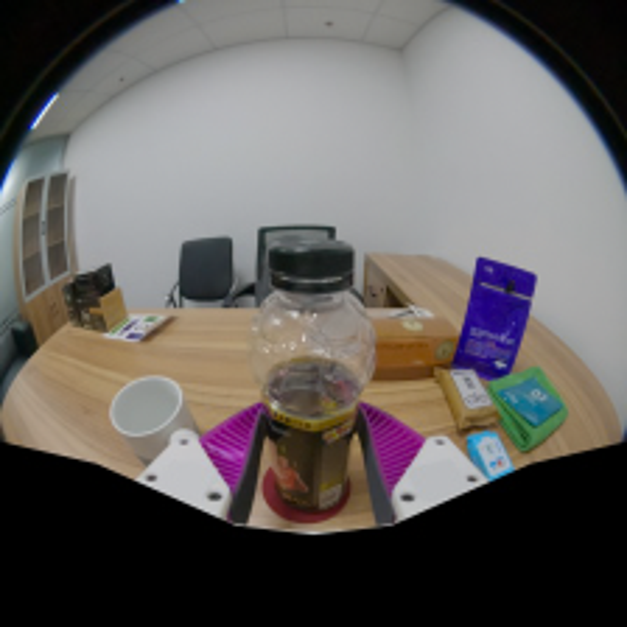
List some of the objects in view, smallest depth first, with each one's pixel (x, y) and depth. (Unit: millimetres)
clear plastic bottle: [312, 359]; 96 mm
red round coaster: [298, 516]; 168 mm
blue small packet: [488, 452]; 190 mm
white mug: [146, 412]; 214 mm
brown snack packet: [466, 396]; 270 mm
purple pouch: [499, 306]; 318 mm
brown cardboard box: [415, 345]; 337 mm
white printed booklet: [138, 326]; 510 mm
black office chair: [267, 236]; 1245 mm
black office chair: [205, 264]; 1360 mm

